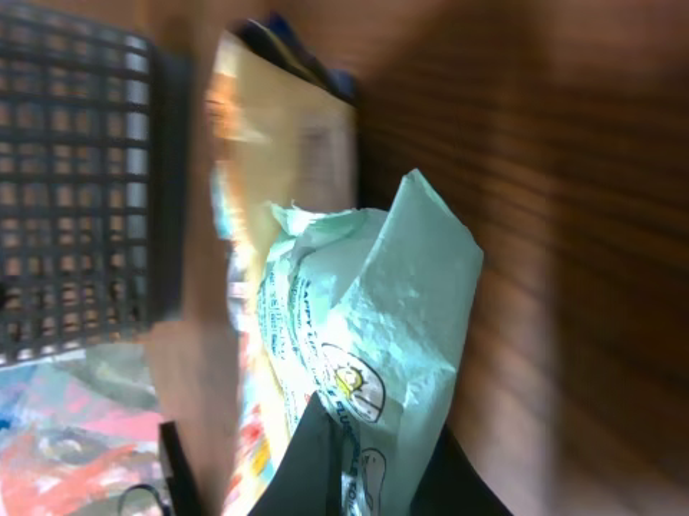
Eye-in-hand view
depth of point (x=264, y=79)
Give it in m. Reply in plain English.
The z-distance from the camera to point (x=264, y=79) is 0.174m.
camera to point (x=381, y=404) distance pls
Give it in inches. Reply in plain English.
The distance from the camera to point (x=381, y=404) is 2.9in.
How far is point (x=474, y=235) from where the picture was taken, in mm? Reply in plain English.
The z-distance from the camera to point (x=474, y=235) is 153mm.
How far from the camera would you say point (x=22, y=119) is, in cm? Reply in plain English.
Point (x=22, y=119) lies at roughly 42.7cm from the camera.
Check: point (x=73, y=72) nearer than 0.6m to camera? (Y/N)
Y
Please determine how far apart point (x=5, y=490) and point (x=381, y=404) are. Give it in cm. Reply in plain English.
The real-world distance between point (x=5, y=490) and point (x=381, y=404) is approximately 129.5cm.
